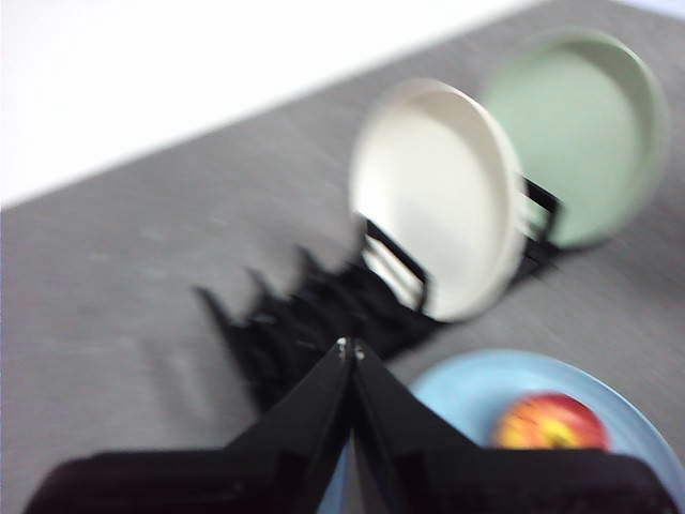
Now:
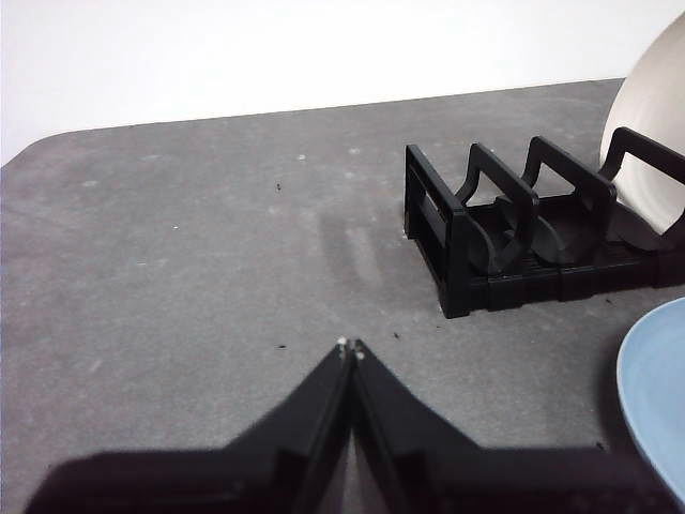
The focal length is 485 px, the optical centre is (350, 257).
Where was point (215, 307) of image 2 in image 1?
hidden
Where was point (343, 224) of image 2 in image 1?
[165, 349]
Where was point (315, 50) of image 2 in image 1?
[74, 118]
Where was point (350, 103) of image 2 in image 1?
[132, 156]
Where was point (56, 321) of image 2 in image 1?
out of view
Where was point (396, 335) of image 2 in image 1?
hidden
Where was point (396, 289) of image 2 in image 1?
[227, 417]
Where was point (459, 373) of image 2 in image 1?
hidden
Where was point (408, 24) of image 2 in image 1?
[165, 69]
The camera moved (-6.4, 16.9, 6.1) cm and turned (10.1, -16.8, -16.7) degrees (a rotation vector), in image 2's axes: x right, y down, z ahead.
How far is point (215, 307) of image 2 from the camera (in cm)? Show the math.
In image 1: hidden, so can't triangulate
Estimated depth ≈ 34.4 cm
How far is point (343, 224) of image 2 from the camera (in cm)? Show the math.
In image 1: (165, 349)
Lens distortion: small
Without the rotation = (165, 349) rotated by (-10.1, 16.8, 16.7) degrees = (280, 394)
Parallax in y = 394 − 224 = 170 px
Pixels from centre = 394 − 257 = 137 px
Depth = (focal length × move down − pixels from centre × move ahead) / parallax = (485 × 16.9 − 137 × 6.1) / 170 = (8196.5 − 835.7) / 170 = 7360.8 / 170 = 43.3 cm
